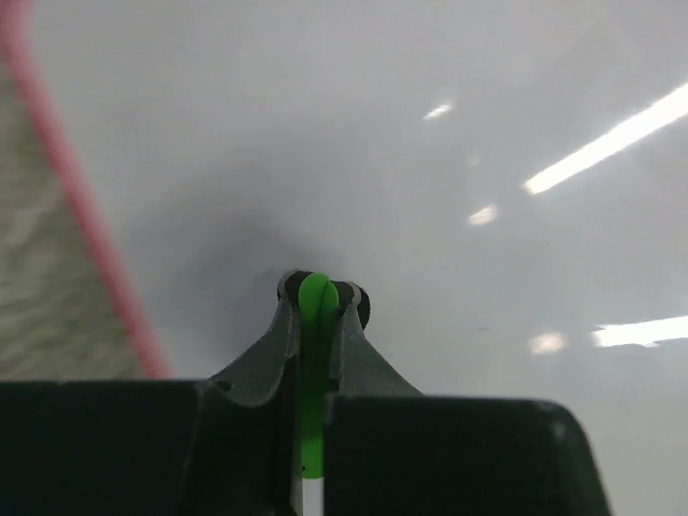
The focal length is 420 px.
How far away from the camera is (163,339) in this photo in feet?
0.744

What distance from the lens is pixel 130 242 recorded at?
0.217 meters

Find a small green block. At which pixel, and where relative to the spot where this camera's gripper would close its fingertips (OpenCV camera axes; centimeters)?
(317, 297), offset (-0.2, -0.6, -1.3)

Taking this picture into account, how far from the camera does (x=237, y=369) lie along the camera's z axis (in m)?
0.087

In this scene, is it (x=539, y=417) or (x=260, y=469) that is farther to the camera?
(x=260, y=469)

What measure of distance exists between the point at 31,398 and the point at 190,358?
203 millimetres

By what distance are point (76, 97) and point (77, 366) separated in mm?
136

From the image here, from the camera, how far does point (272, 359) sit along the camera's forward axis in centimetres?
9.2

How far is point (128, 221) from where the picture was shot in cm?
21.4

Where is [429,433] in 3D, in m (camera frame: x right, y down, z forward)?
(0.007, 0.014, 0.034)

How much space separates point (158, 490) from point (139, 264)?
0.210 metres

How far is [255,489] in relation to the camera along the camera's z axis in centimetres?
5.5

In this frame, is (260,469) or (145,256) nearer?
(260,469)

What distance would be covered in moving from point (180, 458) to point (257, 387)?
0.147 feet

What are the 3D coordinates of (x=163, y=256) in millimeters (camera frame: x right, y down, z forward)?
(-92, -2, 217)

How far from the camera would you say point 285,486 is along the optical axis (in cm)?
7.2

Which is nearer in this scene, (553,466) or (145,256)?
(553,466)

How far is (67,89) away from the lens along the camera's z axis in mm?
203
